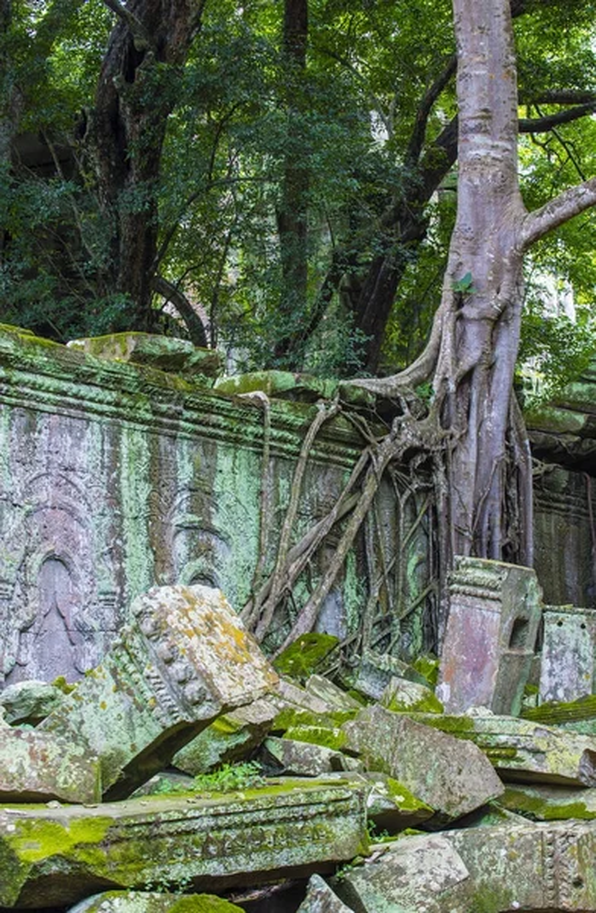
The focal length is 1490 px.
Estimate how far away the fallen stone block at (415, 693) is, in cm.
624.6
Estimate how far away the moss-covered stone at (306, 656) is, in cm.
835.9
